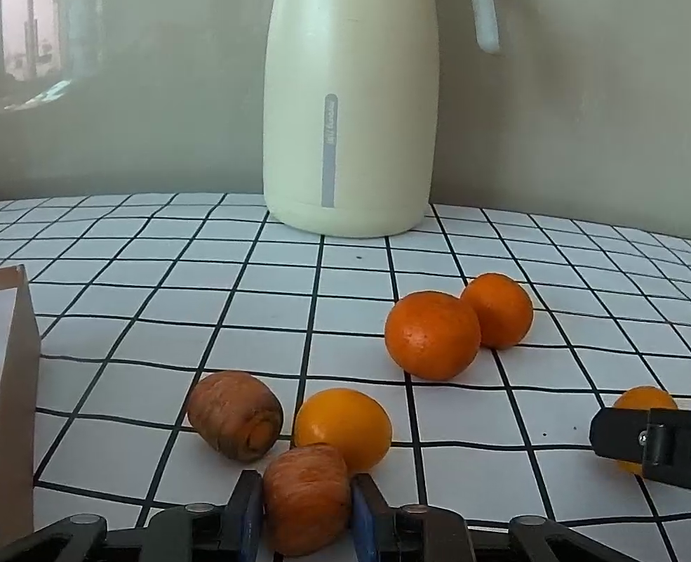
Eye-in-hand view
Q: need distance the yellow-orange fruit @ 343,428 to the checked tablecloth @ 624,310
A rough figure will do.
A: 24 centimeters
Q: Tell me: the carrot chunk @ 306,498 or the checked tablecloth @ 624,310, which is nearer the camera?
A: the carrot chunk
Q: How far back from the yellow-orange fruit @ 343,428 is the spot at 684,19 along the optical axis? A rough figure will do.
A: 25 centimeters
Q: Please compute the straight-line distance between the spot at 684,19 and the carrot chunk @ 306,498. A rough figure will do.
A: 58 centimeters
